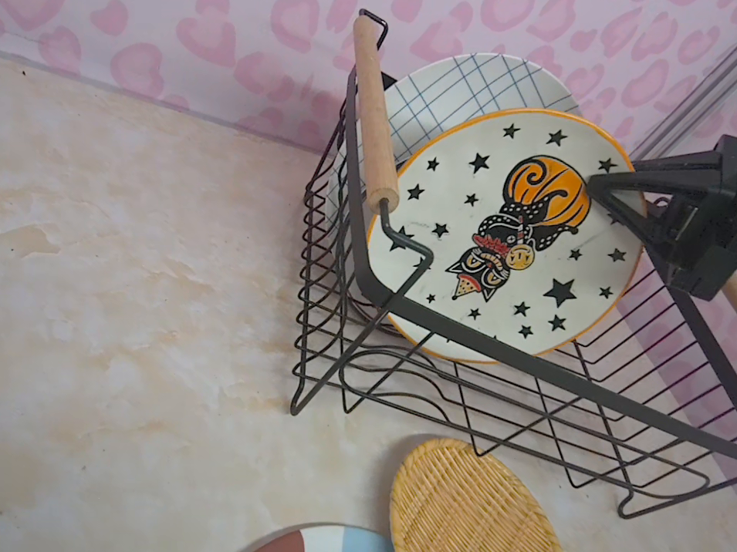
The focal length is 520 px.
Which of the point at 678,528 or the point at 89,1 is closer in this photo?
the point at 89,1

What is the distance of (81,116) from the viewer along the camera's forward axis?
1.631 ft

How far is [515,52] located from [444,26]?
0.12 m

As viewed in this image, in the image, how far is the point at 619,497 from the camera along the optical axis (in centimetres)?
56.7

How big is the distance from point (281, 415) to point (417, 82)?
273 mm

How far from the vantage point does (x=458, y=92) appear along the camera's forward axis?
17.53 inches

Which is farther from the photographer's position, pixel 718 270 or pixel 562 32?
pixel 562 32

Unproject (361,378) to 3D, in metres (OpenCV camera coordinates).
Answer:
(-0.009, 0.090, 0.474)

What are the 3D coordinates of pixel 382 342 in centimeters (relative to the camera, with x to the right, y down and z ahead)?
(1.2, 6.5, 52.2)

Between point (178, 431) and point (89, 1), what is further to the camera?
point (89, 1)

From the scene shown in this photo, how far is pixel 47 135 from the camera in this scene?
1.507 ft

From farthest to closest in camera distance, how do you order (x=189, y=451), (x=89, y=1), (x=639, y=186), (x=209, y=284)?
(x=89, y=1) → (x=209, y=284) → (x=639, y=186) → (x=189, y=451)

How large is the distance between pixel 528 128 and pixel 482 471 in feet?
0.89

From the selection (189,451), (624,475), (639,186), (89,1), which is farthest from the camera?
(624,475)

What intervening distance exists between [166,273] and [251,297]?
7.6cm

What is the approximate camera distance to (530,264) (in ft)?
1.48

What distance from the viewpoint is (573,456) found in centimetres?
56.8

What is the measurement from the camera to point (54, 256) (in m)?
0.38

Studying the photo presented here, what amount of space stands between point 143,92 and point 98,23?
0.08m

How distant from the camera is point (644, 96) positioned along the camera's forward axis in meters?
0.85

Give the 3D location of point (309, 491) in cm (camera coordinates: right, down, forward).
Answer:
(-4.6, 15.1, 37.5)

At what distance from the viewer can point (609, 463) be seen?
59.4 centimetres

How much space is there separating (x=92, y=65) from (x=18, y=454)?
422 mm
